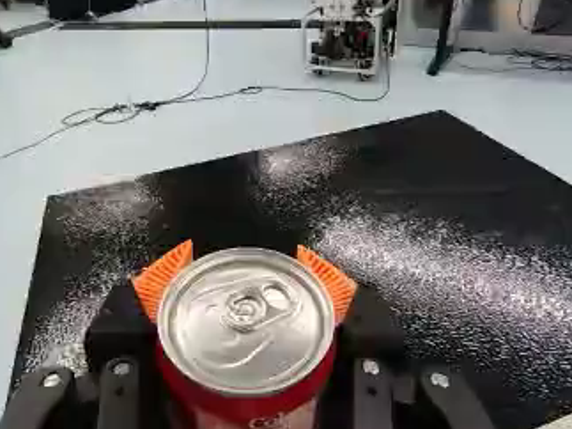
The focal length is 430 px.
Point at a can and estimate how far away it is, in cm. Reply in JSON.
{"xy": [247, 323], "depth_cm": 13.6}
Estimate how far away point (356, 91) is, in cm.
269.1
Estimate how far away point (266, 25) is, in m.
4.20
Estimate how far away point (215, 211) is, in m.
0.41
